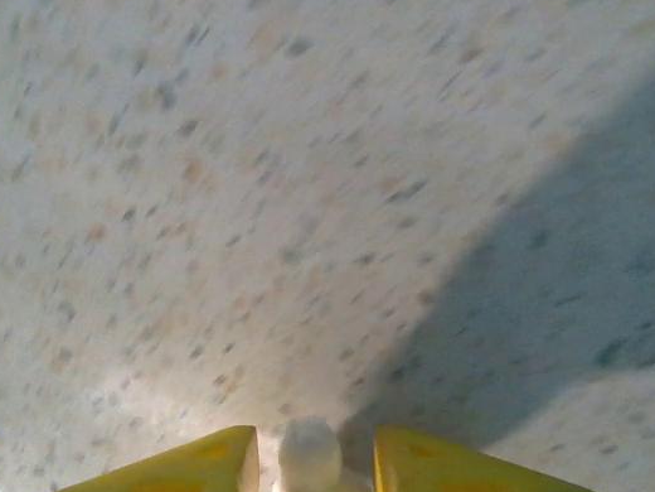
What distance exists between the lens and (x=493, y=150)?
0.091 m

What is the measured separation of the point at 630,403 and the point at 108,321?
0.107 m

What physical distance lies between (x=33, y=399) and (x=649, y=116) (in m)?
0.140

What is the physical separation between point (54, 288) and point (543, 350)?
0.103 m

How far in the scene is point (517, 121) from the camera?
0.089m

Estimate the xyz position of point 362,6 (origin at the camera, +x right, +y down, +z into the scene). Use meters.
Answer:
(0.006, -0.043, 0.091)

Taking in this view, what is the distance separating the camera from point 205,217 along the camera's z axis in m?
0.100

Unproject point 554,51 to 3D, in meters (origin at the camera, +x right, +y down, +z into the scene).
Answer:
(0.039, -0.033, 0.087)

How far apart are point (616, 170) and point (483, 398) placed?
0.048 metres

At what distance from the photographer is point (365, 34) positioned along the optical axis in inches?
3.59

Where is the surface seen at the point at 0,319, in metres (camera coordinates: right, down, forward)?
(-0.076, 0.017, 0.110)

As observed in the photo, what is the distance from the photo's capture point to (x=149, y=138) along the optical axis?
3.92 inches

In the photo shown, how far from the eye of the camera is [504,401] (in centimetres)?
9.6

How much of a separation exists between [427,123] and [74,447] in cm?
10.7

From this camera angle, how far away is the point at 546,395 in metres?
0.095

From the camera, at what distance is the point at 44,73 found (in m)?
0.101

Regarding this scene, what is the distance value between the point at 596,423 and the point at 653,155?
1.97 inches

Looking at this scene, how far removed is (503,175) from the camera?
9.1 centimetres
